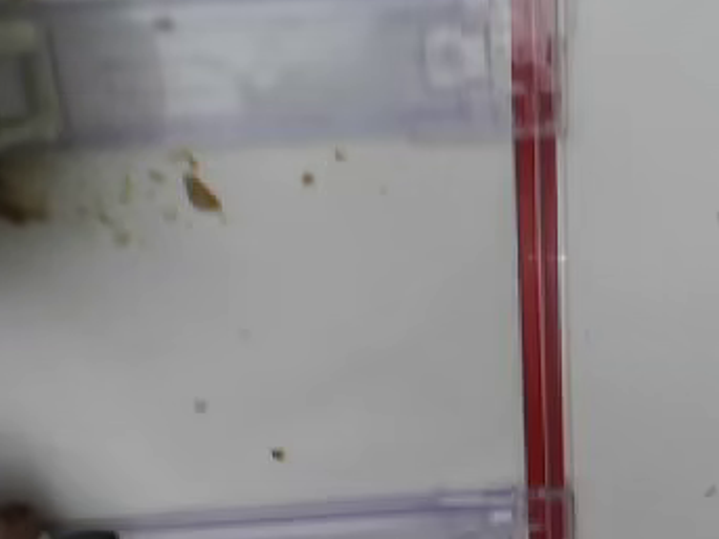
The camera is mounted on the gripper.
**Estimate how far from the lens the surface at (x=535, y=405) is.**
I'd estimate 26.0 centimeters.

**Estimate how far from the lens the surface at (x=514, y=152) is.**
I'd estimate 24.2 centimeters.

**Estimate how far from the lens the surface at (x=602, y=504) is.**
I'd estimate 26.8 centimeters.

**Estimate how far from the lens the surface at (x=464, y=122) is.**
I'd estimate 24.1 centimeters.

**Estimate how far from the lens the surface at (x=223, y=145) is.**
I'd estimate 24.7 centimeters.

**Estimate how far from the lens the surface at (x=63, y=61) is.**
I'd estimate 24.4 centimeters.

